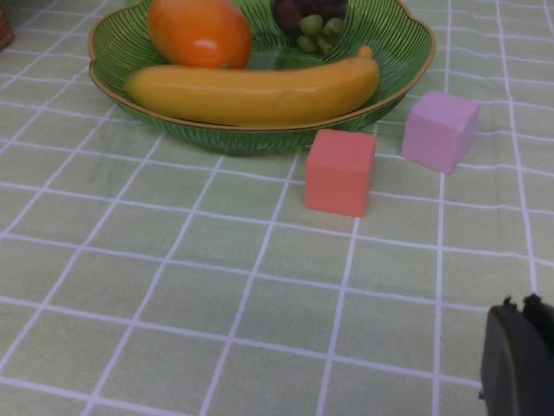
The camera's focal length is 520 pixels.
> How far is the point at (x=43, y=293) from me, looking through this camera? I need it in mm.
272
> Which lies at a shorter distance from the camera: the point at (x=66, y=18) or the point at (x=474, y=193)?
point at (x=474, y=193)
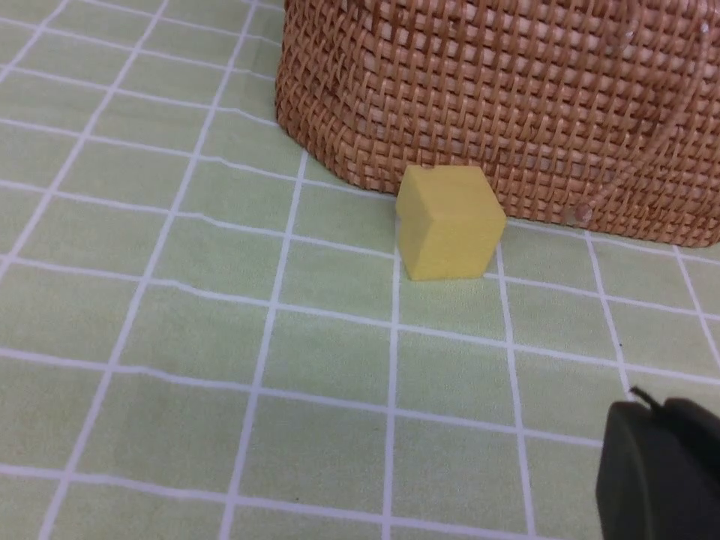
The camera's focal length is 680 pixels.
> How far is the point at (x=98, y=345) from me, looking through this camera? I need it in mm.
230
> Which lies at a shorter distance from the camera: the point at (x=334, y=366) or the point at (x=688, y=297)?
point at (x=334, y=366)
